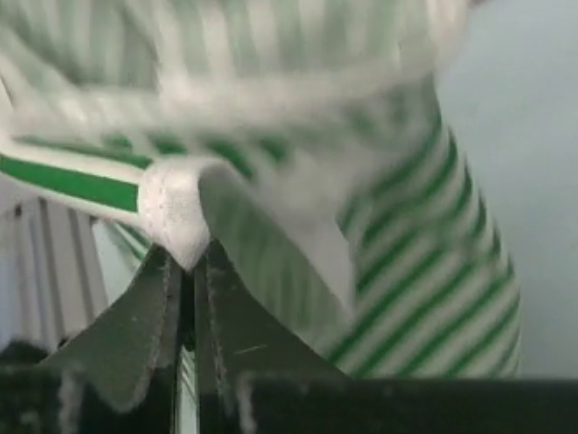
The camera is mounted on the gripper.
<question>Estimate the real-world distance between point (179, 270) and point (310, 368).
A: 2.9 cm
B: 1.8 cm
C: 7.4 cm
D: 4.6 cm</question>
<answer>D</answer>
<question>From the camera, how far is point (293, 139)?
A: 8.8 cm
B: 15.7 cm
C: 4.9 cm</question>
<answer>B</answer>
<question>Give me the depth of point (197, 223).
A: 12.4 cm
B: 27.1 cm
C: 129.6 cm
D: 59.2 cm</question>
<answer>A</answer>
